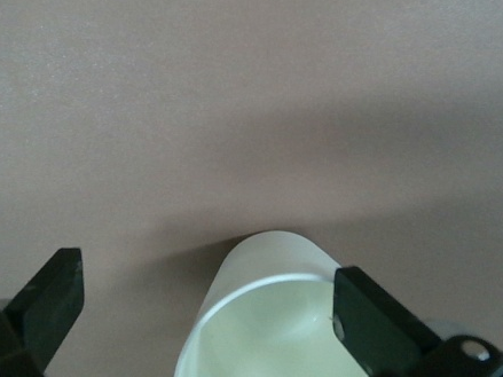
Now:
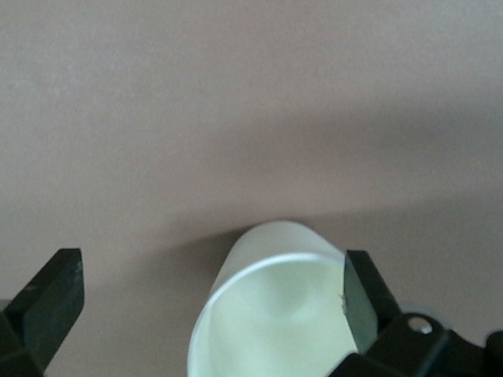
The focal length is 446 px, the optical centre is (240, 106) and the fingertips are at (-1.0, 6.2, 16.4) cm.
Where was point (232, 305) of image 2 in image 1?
[223, 327]
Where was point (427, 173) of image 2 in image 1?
[434, 178]
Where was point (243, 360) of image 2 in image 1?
out of view
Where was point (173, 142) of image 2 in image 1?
[161, 146]
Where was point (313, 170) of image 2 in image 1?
[311, 175]
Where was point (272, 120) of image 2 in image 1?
[267, 122]
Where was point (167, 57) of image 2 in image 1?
[154, 55]
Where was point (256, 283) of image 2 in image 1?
[250, 303]
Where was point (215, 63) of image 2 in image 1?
[206, 61]
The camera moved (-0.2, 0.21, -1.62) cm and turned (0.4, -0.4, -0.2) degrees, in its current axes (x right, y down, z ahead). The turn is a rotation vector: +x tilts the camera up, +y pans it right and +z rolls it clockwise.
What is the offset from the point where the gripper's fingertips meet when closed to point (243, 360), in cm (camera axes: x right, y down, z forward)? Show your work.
In image 1: out of view, so can't triangulate
Depth by eye ≈ 20.2 cm
Right of the camera = (x - centre x) × depth / focal length = (243 - 240) × 20.2 / 446 = 0.1 cm
Down from the camera = (y - centre y) × depth / focal length = (360 - 106) × 20.2 / 446 = 11.5 cm
From the fingertips = (right, down, depth) - fingertips = (0.1, 11.5, 20.2) - (-1.0, 6.2, 16.4) = (1.1, 5.3, 3.8) cm
If I closed now, would that point be between the fingertips? no
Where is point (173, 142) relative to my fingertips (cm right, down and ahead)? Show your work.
In image 1: (161, 146)
Lens distortion: small
Corrected for the turn = (161, 146) rotated by (-0.4, 0.4, 0.2) degrees = (164, 149)
Shift in x = 164 - 173 = -9 px, too small to triangulate
Depth by eye ≈ 23.2 cm
Right of the camera = (x - centre x) × depth / focal length = (173 - 240) × 23.2 / 446 = -3.5 cm
Down from the camera = (y - centre y) × depth / focal length = (142 - 106) × 23.2 / 446 = 1.9 cm
From the fingertips = (right, down, depth) - fingertips = (-3.5, 1.9, 23.2) - (-1.0, 6.2, 16.4) = (-2.5, -4.3, 6.8) cm
If I closed now, would that point be between the fingertips? no
